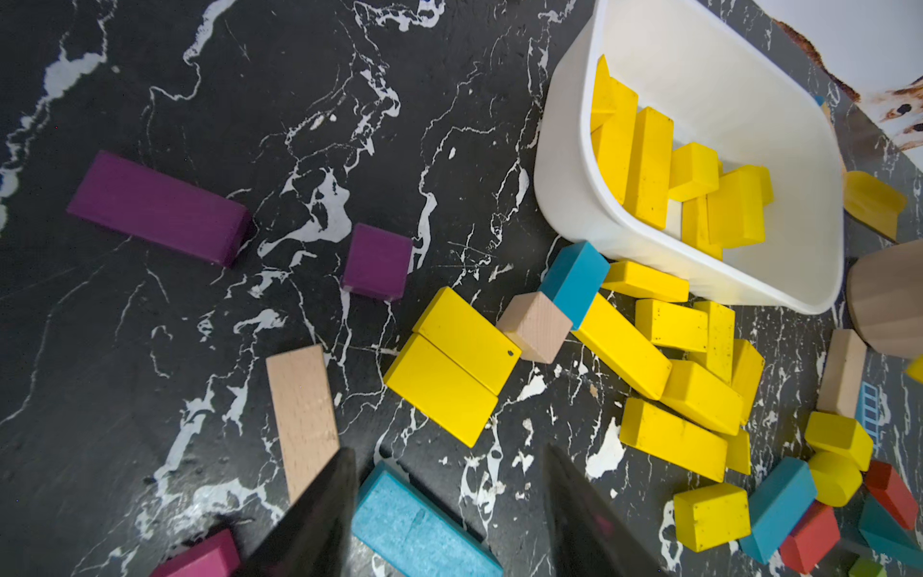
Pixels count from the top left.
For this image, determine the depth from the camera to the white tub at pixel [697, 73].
About 24.3 cm from the camera.
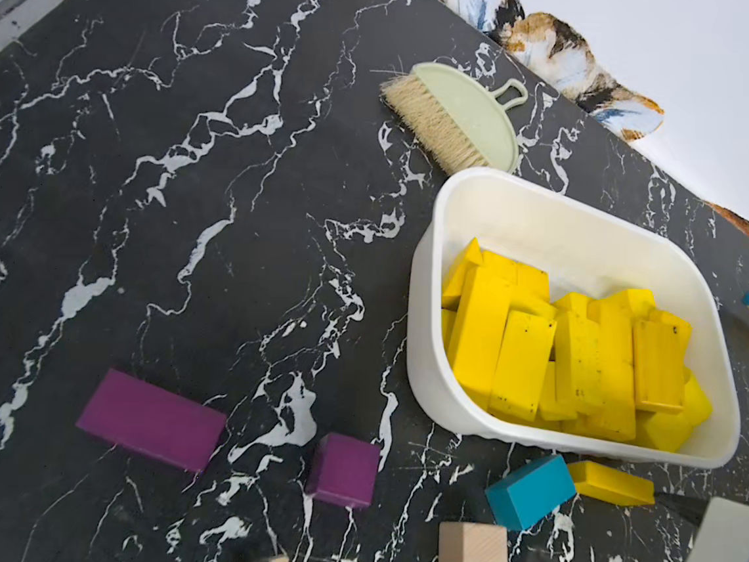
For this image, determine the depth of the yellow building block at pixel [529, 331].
About 28.3 cm from the camera.
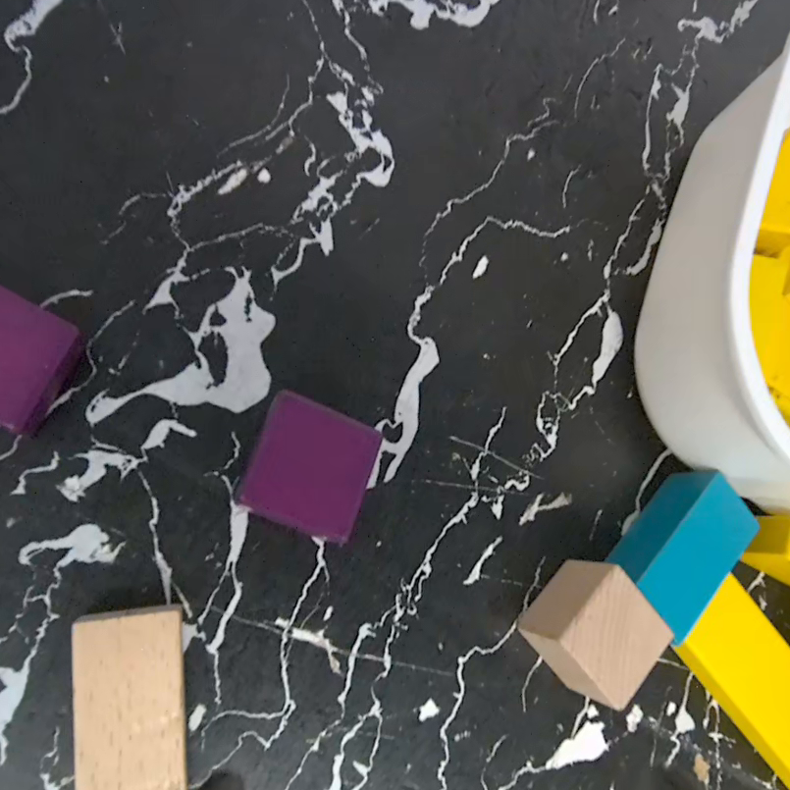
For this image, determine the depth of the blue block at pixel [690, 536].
About 21.1 cm from the camera.
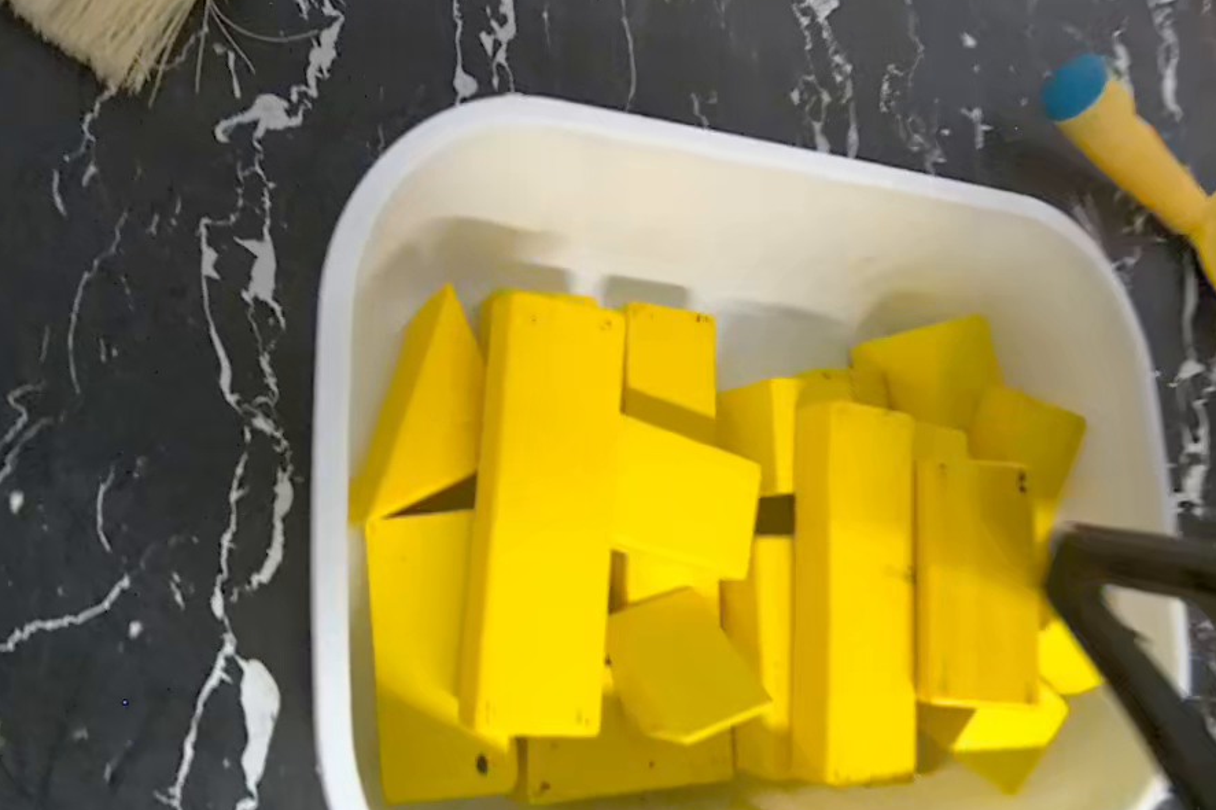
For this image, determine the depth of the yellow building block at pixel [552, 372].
About 20.9 cm from the camera.
